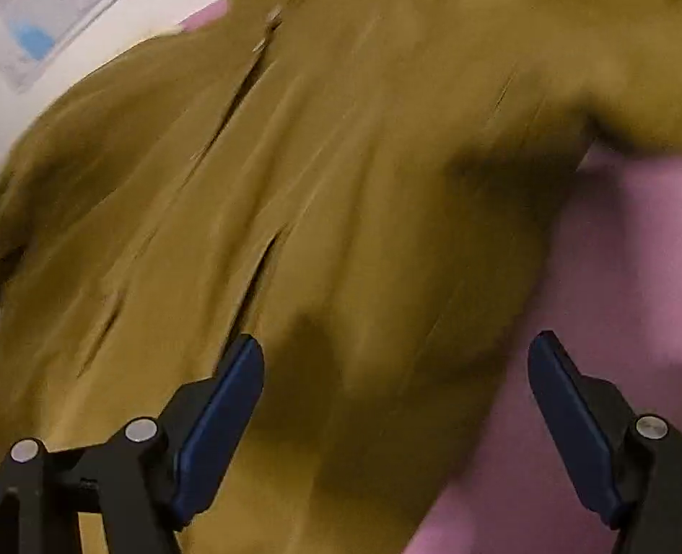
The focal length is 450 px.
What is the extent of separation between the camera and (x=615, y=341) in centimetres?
12.5

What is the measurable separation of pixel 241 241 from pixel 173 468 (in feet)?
0.586

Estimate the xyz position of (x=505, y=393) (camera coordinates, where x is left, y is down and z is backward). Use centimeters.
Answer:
(-5.3, 4.0, -13.7)

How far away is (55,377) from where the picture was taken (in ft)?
0.902

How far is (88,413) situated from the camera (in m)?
0.234

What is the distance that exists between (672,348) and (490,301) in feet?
0.218

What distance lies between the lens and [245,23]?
1.371 feet

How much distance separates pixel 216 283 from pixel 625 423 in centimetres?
20.5

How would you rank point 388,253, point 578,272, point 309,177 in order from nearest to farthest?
point 578,272 → point 388,253 → point 309,177

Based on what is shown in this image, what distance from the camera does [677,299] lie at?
118mm

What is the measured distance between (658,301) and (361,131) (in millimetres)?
160

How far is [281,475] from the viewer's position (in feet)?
0.538

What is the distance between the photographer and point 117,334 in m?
0.260

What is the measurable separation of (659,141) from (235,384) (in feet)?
0.556

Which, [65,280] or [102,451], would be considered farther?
[65,280]

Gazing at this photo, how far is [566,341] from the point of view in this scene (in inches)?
5.28

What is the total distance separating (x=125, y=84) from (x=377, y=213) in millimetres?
354

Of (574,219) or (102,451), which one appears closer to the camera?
(102,451)

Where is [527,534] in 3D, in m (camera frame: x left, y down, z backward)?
(-0.054, 0.081, -0.111)

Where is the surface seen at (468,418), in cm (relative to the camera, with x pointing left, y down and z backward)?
(-4.1, 4.8, -14.0)

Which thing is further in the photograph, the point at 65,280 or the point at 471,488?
the point at 65,280

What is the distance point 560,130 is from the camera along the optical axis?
0.155 metres

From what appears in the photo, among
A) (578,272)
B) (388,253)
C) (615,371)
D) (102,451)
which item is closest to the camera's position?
(102,451)
